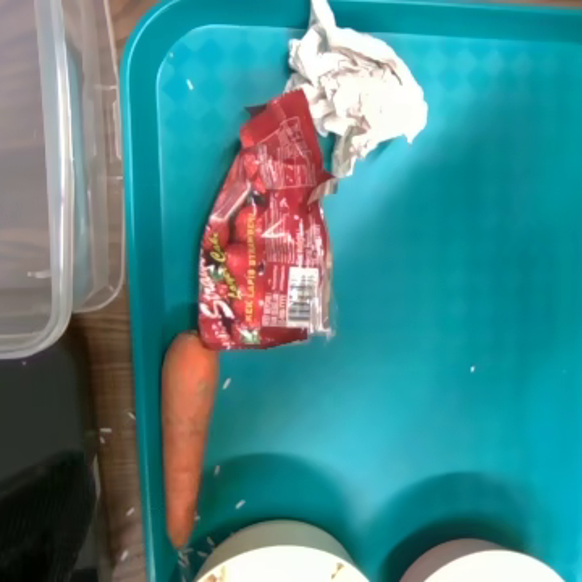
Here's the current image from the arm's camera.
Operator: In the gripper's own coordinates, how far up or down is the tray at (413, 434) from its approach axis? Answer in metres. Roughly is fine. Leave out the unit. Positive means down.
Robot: 0.15
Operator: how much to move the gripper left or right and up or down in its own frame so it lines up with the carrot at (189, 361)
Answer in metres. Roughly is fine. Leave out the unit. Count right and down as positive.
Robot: (-0.08, 0.08)
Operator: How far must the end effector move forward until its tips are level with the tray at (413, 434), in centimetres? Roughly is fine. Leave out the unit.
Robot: 19
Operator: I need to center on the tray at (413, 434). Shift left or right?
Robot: right
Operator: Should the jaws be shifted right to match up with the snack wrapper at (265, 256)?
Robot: Nope.
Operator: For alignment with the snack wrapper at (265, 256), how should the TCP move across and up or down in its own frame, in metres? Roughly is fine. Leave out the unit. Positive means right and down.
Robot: (-0.04, 0.03)
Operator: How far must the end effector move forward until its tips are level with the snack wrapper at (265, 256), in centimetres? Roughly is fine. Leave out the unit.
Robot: 19
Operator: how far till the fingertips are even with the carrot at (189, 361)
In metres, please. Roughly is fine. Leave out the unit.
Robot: 0.16
